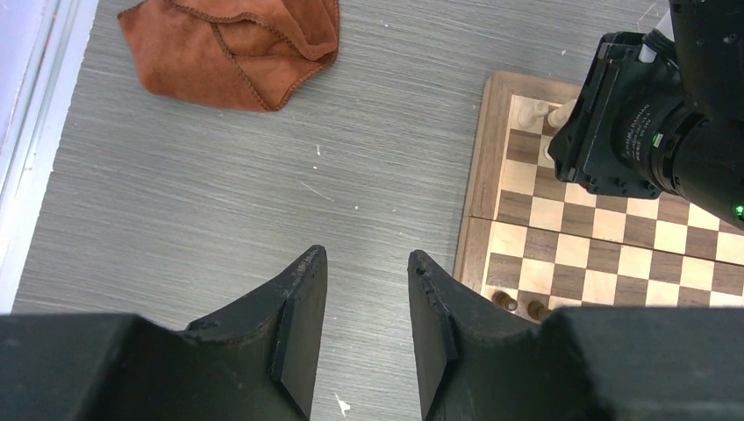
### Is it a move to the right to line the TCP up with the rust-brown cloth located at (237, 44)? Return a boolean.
false

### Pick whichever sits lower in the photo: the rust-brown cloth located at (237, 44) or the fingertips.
the fingertips

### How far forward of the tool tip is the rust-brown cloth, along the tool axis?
approximately 24 cm

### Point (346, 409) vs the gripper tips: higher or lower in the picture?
lower

